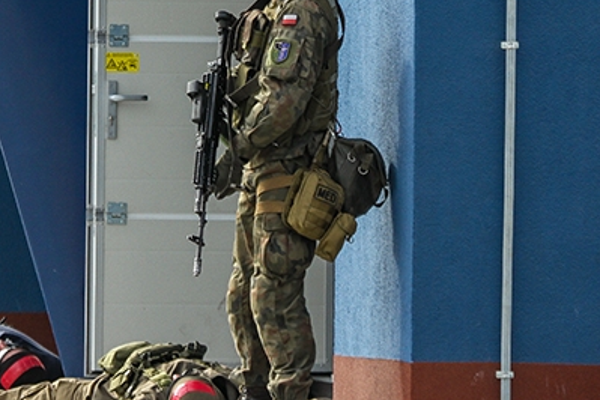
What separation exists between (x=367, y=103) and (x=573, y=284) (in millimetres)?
1557

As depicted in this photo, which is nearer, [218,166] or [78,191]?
[218,166]

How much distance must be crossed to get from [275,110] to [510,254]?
1.02 m

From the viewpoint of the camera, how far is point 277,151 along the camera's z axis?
1477 centimetres

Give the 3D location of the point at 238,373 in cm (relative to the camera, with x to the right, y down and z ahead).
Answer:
(-25, 69, 1553)

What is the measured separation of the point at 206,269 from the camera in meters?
19.0

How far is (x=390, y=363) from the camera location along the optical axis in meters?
14.9

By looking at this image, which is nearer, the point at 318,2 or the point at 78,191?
the point at 318,2

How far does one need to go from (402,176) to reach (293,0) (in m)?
0.78

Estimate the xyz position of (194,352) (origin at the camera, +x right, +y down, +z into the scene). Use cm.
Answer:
(-45, 65, 1657)

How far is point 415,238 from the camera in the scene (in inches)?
573

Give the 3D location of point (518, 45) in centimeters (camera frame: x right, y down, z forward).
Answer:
(81, -57, 1457)

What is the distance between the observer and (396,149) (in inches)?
590

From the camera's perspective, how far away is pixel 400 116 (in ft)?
48.7

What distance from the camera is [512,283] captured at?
14.5m

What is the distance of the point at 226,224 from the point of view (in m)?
19.0

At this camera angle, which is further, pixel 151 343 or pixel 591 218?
pixel 151 343

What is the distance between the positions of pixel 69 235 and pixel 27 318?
258 cm

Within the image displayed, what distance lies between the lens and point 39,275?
20.0 m

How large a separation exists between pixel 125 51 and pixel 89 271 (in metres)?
1.08

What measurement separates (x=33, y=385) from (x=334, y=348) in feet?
4.28
